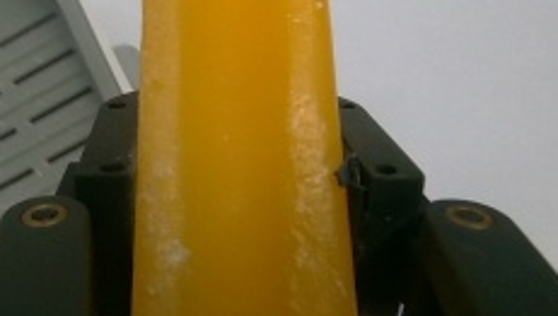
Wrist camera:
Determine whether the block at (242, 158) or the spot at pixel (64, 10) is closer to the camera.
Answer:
The block at (242, 158).
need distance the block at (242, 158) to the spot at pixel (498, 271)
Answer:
37 millimeters.
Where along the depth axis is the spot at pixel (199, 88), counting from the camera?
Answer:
84 millimeters.
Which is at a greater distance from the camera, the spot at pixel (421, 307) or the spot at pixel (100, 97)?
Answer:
The spot at pixel (100, 97).
